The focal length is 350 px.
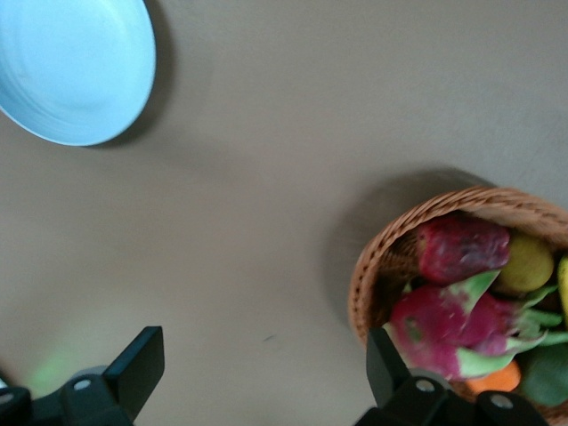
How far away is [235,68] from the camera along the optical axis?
35.7 centimetres

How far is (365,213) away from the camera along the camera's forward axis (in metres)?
0.396

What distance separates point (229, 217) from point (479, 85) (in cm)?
30.1

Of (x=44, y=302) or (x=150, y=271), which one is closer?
(x=150, y=271)

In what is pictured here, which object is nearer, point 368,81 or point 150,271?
point 368,81

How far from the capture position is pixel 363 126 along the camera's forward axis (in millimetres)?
365

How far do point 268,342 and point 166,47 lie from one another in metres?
0.379

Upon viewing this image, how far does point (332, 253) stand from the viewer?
1.366ft

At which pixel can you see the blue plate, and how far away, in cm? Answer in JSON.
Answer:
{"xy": [76, 67], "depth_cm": 36.3}

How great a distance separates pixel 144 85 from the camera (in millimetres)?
351

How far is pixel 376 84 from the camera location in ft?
1.150

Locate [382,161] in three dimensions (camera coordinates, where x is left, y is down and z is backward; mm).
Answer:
(-107, -56, -375)

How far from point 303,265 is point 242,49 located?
251 mm

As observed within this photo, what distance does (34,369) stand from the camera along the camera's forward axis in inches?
20.56

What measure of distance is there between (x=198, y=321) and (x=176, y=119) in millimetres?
265

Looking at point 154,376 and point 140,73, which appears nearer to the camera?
point 154,376

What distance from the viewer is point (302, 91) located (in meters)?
0.359

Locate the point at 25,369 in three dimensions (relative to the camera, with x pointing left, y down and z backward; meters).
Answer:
(0.395, 0.240, -0.524)
